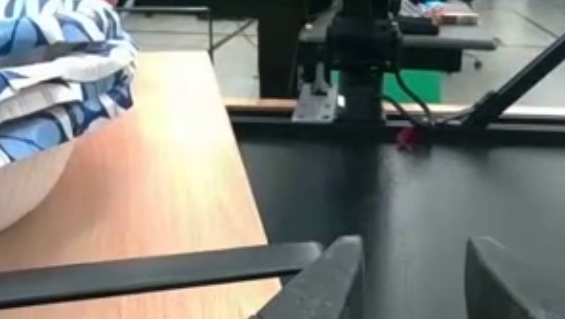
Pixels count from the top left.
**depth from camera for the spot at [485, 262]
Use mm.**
91 mm

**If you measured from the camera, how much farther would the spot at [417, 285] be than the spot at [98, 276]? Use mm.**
260 mm

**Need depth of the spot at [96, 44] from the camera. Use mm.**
184 mm

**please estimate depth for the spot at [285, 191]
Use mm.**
598 mm

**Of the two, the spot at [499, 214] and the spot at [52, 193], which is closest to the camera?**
The spot at [52, 193]

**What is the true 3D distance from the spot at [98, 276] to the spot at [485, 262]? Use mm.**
120 mm

